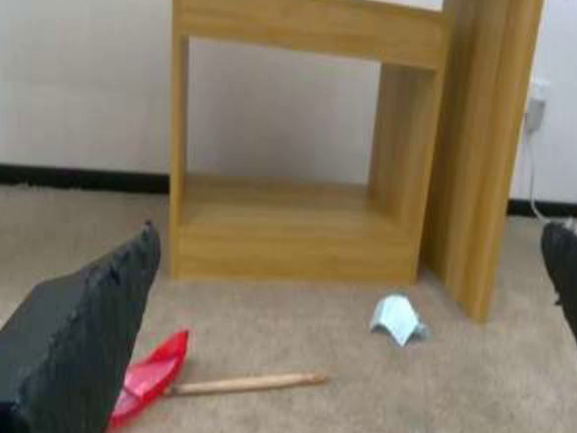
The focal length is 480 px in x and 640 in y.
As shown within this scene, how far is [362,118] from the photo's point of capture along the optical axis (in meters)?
1.53

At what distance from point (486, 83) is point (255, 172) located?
750 mm

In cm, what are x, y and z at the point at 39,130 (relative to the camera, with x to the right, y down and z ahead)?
(-72.0, -18.6, 141.7)

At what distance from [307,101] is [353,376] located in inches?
32.91

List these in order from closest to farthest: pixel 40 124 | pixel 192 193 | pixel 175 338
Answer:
pixel 175 338 < pixel 192 193 < pixel 40 124

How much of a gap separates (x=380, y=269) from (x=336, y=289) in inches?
4.79

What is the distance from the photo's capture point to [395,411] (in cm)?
75.1

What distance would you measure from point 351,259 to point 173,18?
0.55m

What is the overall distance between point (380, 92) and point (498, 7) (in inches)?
17.71

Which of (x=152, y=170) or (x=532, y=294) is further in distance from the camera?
(x=152, y=170)

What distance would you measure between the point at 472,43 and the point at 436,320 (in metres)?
0.48

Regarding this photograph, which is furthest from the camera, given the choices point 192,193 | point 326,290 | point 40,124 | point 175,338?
point 40,124

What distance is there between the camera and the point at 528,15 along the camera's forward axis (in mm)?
884

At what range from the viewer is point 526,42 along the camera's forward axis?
89.4 centimetres

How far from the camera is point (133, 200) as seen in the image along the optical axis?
142.0cm

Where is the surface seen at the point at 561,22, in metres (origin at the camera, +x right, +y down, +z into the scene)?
(0.938, -0.500, 1.574)

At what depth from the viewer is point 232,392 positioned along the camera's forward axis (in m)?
0.76

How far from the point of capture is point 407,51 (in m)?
1.03

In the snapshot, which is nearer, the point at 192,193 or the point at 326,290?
the point at 326,290

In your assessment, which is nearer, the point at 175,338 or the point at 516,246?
the point at 175,338

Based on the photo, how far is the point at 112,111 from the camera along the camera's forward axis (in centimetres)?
143.5

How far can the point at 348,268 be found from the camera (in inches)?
43.78

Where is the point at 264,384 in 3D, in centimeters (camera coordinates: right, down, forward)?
(-3.9, 20.8, 77.1)
